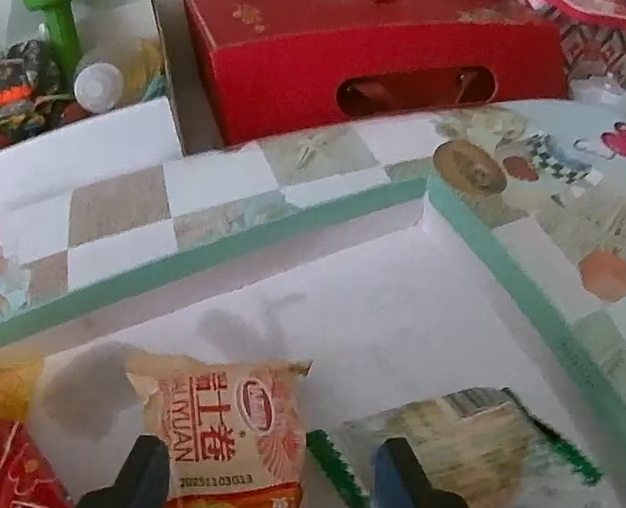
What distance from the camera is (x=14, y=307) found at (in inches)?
8.96

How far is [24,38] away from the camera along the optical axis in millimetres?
486

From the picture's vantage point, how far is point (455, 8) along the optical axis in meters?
0.414

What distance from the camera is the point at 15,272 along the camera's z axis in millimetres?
243

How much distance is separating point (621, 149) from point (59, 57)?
0.547 metres

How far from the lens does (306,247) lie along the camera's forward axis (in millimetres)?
233

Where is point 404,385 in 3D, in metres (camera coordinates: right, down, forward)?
(0.037, 0.051, 0.189)

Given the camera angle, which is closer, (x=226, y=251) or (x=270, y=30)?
(x=226, y=251)

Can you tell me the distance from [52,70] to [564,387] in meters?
0.545

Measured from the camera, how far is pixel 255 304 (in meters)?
0.221

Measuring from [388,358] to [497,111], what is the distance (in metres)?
0.224

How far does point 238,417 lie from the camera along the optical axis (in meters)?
0.145

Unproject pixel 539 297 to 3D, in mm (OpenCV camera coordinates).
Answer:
(92, 15, 186)

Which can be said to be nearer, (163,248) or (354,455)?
(354,455)

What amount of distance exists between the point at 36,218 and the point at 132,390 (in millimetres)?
149

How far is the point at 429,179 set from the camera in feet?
0.770

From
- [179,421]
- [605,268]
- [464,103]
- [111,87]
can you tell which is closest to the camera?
[179,421]

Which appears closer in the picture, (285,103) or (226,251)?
(226,251)

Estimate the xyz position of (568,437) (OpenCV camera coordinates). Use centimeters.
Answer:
(10.3, 6.8, 16.6)

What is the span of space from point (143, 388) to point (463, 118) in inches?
10.75

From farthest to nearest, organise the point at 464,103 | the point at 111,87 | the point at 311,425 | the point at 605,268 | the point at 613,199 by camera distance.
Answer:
the point at 464,103, the point at 111,87, the point at 613,199, the point at 605,268, the point at 311,425

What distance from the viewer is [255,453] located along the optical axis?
0.138 m

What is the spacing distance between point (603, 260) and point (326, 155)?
0.555 feet
